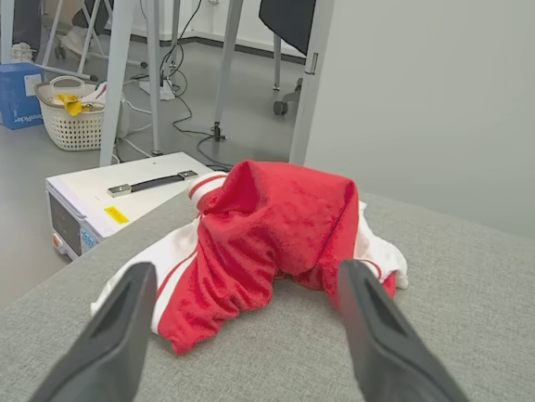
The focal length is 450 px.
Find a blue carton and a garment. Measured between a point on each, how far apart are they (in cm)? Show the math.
Blue carton: at (18, 77), depth: about 133.9 cm
Garment: at (281, 226), depth: about 27.8 cm
Offset in the image plane: about 81.9 cm
Depth offset = 133.9 - 27.8 = 106.1 cm
Distance = sqrt(offset in the image plane^2 + depth offset^2) = sqrt(81.9^2 + 106.1^2) = 134.0 cm
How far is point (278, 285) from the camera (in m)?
0.328
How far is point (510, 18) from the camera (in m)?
0.535
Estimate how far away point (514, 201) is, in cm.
61.9
